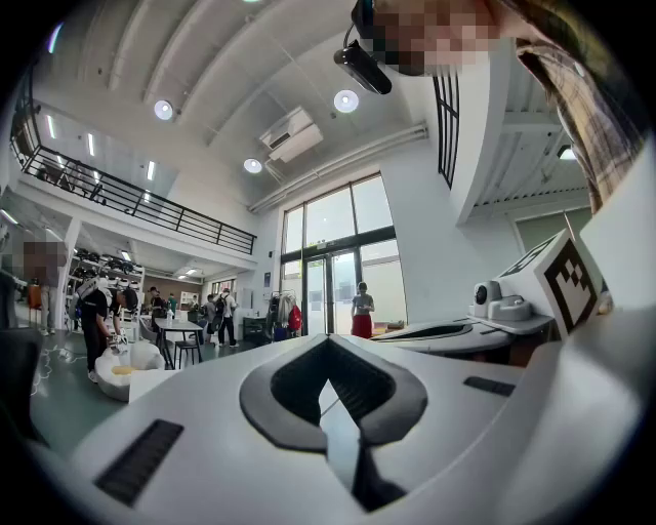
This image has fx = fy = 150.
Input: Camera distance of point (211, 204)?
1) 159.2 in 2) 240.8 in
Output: 1
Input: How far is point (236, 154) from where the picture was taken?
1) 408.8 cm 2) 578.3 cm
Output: 1
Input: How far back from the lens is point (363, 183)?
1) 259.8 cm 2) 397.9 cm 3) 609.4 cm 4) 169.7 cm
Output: 2
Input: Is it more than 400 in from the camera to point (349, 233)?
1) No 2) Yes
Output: 1
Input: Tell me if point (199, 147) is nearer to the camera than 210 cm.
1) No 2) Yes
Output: 1
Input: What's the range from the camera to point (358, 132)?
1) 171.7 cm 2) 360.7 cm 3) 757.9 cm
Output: 2
